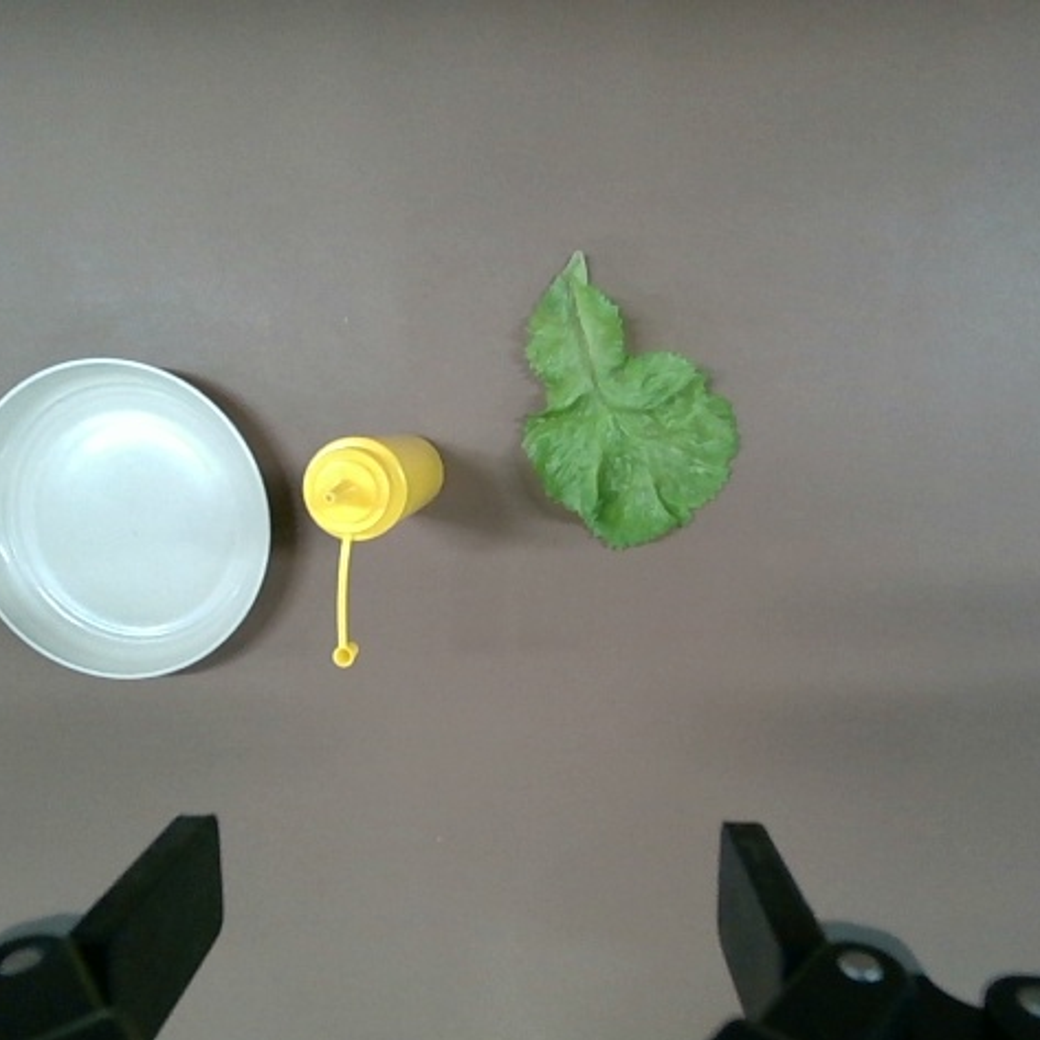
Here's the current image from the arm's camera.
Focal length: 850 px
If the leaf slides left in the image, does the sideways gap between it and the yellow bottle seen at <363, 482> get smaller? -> yes
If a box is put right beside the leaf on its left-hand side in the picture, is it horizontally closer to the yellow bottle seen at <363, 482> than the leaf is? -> yes
